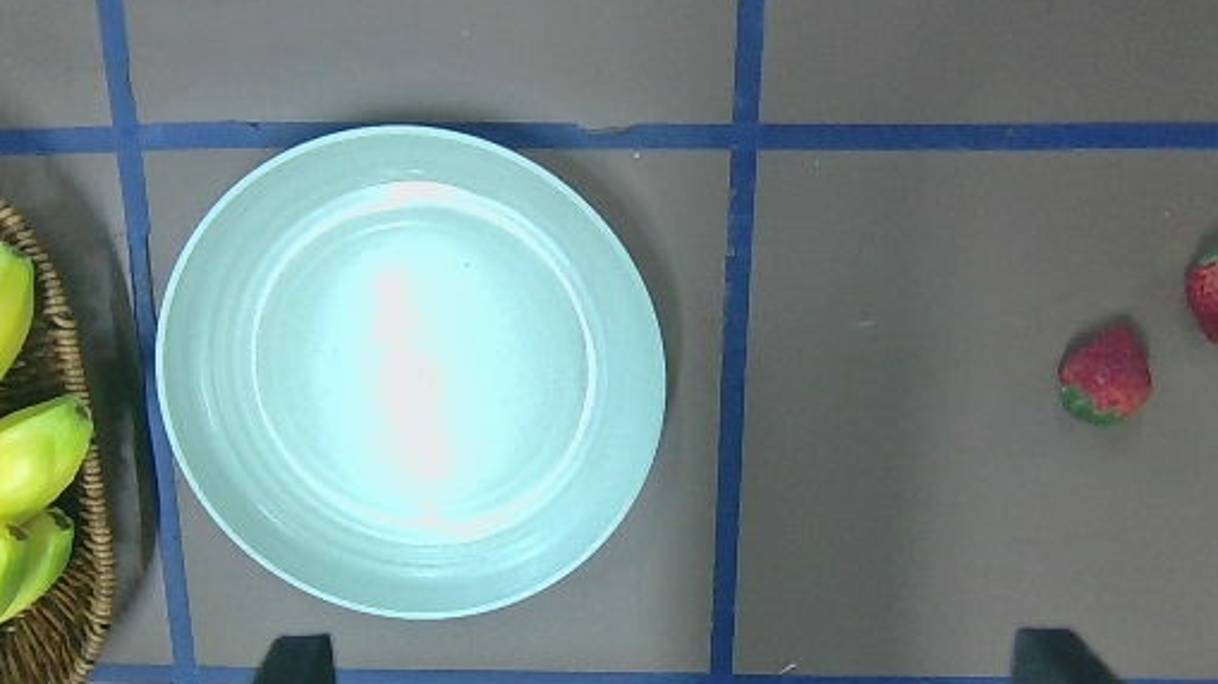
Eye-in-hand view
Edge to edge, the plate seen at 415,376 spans 195 millimetres.
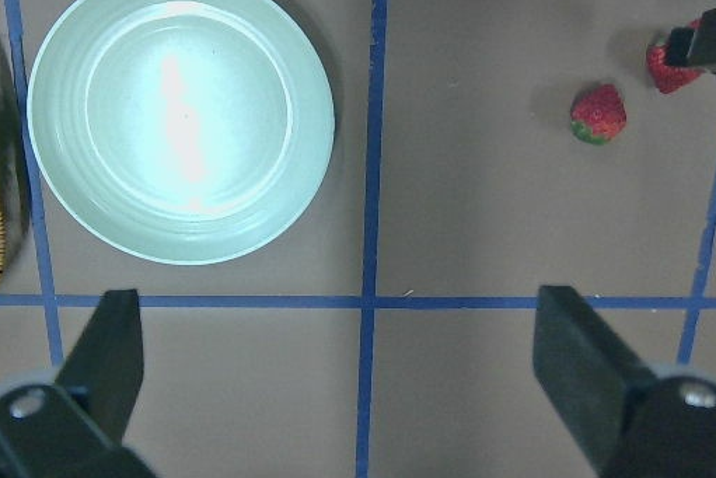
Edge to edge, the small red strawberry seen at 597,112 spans 33 millimetres.
